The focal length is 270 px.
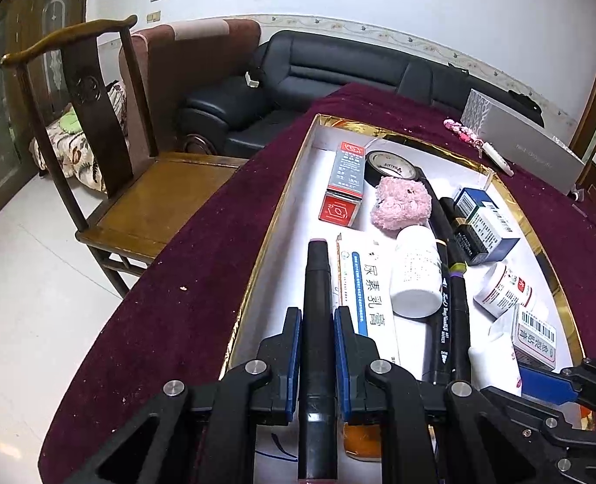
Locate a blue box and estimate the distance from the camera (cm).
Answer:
(487, 224), 18.8 cm

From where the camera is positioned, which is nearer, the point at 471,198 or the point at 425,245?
the point at 425,245

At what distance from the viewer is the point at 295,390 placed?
0.08m

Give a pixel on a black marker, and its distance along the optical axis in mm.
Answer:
[316,268], 143 mm

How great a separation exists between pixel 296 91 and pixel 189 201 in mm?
1001

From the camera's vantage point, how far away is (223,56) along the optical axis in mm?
1146

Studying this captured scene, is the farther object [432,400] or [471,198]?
[471,198]

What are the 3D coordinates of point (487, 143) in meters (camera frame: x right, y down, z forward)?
(0.343, -0.184, 0.372)

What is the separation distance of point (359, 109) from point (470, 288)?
1.230 ft

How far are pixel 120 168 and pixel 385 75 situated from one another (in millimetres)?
1314

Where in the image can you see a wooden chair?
(95, 128)

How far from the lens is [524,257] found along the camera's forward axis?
186 millimetres

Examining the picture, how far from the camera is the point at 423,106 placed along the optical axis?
0.55 meters

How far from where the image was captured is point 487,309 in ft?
0.48

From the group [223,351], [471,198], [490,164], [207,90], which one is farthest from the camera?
[207,90]

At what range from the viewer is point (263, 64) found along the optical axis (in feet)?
4.24

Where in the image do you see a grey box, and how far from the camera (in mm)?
(527, 146), 363 mm

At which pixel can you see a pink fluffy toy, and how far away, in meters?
(403, 202), 0.194 meters

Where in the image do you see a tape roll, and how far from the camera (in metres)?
[390, 165], 0.258 metres

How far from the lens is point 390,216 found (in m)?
0.19

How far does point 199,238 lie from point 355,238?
0.358ft

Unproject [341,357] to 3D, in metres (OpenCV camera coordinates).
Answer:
(0.014, 0.039, 0.082)

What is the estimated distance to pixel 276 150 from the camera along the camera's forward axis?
282mm
